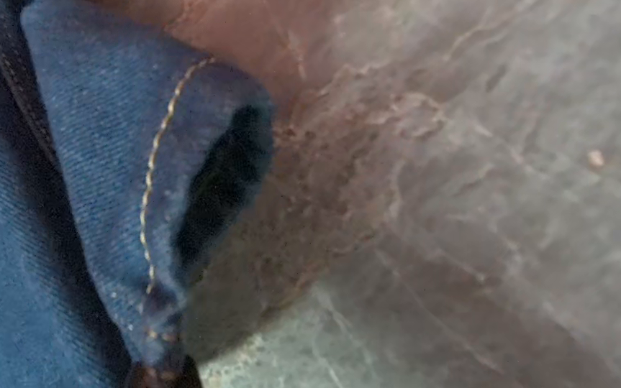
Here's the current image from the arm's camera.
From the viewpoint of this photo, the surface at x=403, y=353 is 12.1 centimeters away.
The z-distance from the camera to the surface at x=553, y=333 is 11.1 centimeters.
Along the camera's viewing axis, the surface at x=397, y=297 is 12.1 centimeters out.
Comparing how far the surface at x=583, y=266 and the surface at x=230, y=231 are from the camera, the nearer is the surface at x=583, y=266.
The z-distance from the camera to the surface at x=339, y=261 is 12.5 centimeters.
